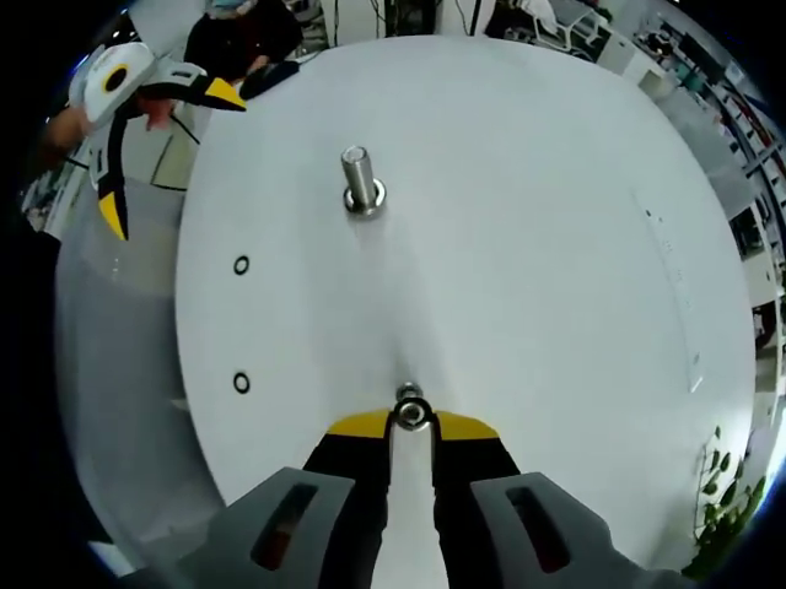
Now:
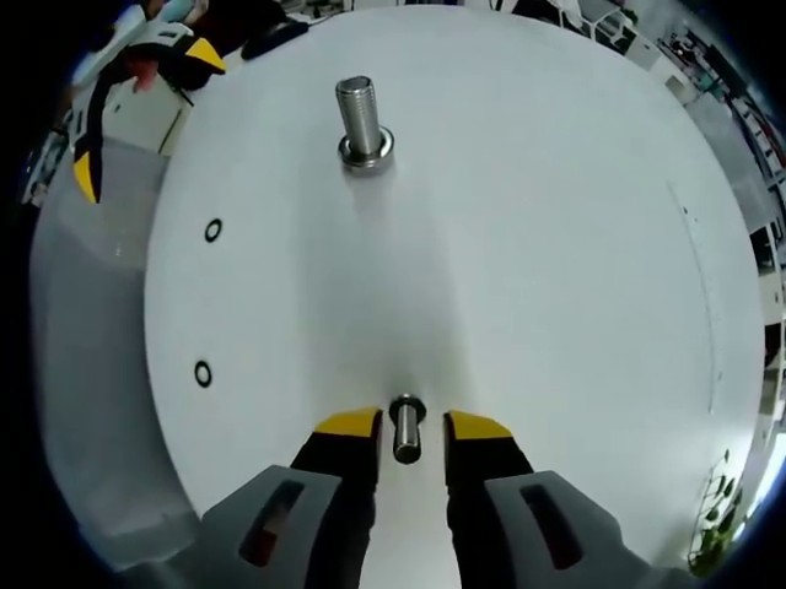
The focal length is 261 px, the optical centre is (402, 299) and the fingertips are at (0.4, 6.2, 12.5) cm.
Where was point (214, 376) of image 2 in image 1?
[251, 384]
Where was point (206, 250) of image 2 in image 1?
[235, 282]
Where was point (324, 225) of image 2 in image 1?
[335, 261]
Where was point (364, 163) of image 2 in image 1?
[363, 211]
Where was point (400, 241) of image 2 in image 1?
[395, 271]
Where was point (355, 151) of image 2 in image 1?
[356, 201]
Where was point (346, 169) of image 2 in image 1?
[349, 215]
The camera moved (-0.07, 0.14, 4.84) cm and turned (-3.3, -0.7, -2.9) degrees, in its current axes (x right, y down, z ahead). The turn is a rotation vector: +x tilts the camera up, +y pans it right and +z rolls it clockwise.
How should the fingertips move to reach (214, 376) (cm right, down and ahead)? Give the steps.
Same point in image 1: (251, 384)
Lens distortion: too large to triangulate
Depth ~ 13.6 cm
Right of the camera ~ -12.6 cm
Down from the camera ~ 5.1 cm
From the fingertips = (right, down, depth) - fingertips = (-12.6, 5.1, 13.6) - (0.4, 6.2, 12.5) = (-13.0, -1.1, 1.1) cm
Would the fingertips close on that exact spot? no
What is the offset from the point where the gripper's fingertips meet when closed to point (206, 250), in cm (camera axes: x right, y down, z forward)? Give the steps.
Same point in image 1: (235, 282)
Lens distortion: too large to triangulate
Depth ~ 15.1 cm
Right of the camera ~ -14.5 cm
Down from the camera ~ -3.6 cm
From the fingertips = (right, down, depth) - fingertips = (-14.5, -3.6, 15.1) - (0.4, 6.2, 12.5) = (-14.9, -9.8, 2.6) cm
Would the fingertips close on that exact spot? no
